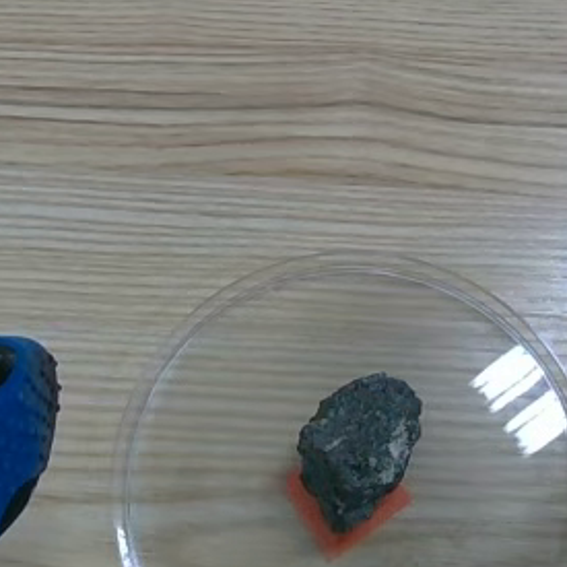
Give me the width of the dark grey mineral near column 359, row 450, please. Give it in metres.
0.020 metres
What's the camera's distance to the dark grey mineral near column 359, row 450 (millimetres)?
145 millimetres
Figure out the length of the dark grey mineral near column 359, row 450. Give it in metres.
0.028 metres
